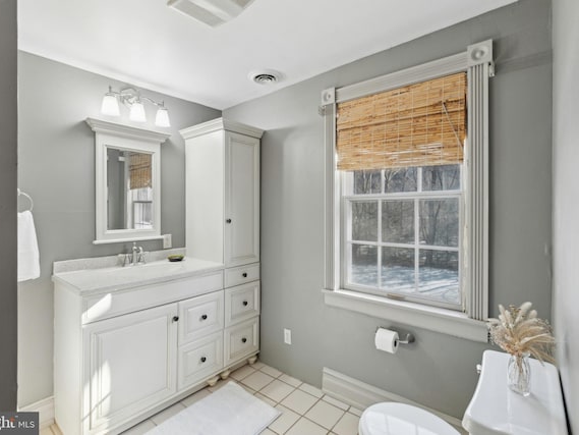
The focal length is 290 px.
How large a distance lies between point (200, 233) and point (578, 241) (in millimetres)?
2385

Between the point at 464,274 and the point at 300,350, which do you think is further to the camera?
the point at 300,350

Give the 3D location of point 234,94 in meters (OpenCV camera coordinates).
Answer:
(-0.49, -1.10, 2.64)

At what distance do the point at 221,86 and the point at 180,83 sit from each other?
321 mm

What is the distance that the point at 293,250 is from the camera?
2400mm

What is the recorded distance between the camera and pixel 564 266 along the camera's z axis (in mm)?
1008

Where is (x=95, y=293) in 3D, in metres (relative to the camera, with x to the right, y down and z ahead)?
(-1.11, 0.44, 1.70)

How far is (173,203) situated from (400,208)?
1908mm

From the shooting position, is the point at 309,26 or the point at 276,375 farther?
the point at 276,375

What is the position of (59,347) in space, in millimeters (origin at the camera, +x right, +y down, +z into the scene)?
(-1464, 829, 1901)

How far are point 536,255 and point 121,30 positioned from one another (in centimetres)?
254

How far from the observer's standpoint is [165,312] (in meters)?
2.01

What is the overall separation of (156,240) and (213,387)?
1.26 metres

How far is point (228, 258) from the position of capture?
2.40m

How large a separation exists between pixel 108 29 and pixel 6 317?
1879mm

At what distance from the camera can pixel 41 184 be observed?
6.35 ft

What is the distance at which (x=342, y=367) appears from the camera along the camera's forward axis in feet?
6.94

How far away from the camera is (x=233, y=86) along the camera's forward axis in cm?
248

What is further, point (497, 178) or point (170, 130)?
point (170, 130)

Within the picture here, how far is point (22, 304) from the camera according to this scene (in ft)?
6.09

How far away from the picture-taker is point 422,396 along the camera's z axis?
1.75 m

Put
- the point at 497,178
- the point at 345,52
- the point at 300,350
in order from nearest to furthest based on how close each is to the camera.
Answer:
1. the point at 497,178
2. the point at 345,52
3. the point at 300,350

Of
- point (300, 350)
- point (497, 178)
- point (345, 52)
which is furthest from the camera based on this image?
point (300, 350)
